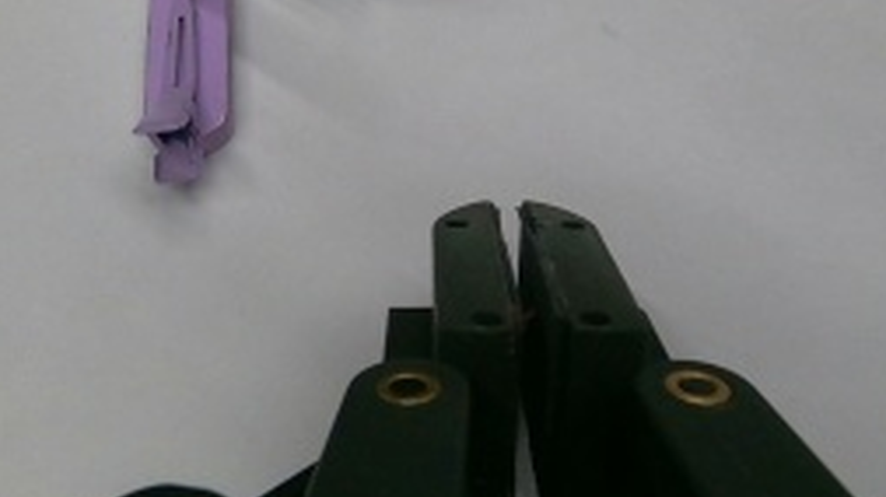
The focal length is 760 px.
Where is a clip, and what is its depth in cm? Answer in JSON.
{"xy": [183, 68], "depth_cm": 13.5}
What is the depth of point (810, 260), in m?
0.121
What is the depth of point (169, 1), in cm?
14.4
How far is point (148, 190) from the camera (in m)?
0.130
